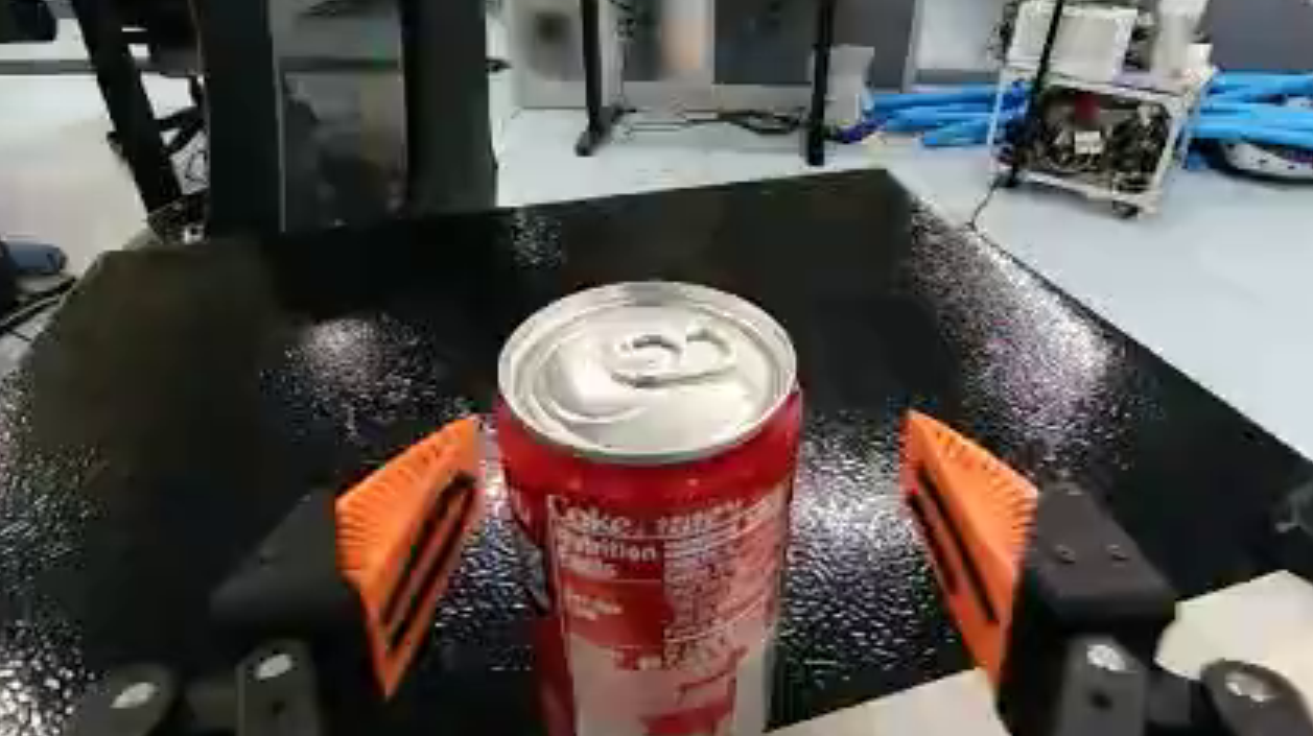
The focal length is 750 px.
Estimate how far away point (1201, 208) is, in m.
2.605
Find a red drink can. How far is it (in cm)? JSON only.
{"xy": [650, 393], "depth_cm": 13.2}
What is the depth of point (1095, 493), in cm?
25.3
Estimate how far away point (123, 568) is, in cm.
22.6
